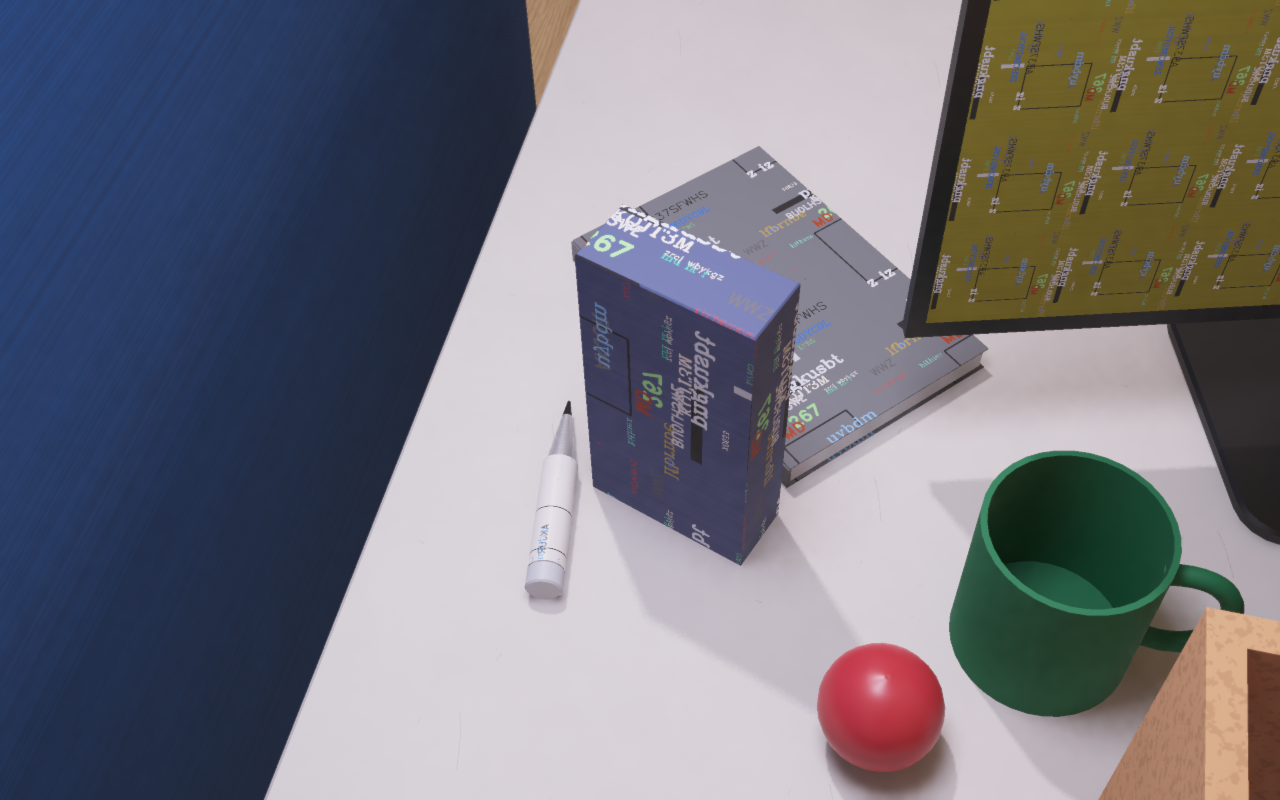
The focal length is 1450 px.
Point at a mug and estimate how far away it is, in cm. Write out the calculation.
Position in the image: (1073, 559)
Endpoints: (953, 647), (1171, 511)
Size in pixels = √((1171 - 953)² + (647 - 511)²) = 257 px
True size ≈ 12.0 cm
Distance from the camera = focal length · true size / size in pixels = 1450 · 12.0 / 257 = 67.7 cm
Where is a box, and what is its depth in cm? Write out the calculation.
Position in the image: (686, 379)
Endpoints: (584, 375), (789, 395)
Size in pixels = √((789 - 584)² + (395 - 375)²) = 206 px
True size ≈ 9.8 cm
Distance from the camera = focal length · true size / size in pixels = 1450 · 9.8 / 206 = 69.0 cm
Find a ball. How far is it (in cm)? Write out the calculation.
Position in the image: (881, 707)
Endpoints: (881, 643), (881, 771)
Size in pixels = 771 - 643 = 128 px
True size ≈ 5.5 cm
Distance from the camera = focal length · true size / size in pixels = 1450 · 5.5 / 128 = 62.3 cm
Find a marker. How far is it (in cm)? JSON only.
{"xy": [553, 514], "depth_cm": 72.8}
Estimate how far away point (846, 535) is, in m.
0.739
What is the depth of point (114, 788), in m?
0.762
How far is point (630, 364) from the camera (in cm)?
65.8
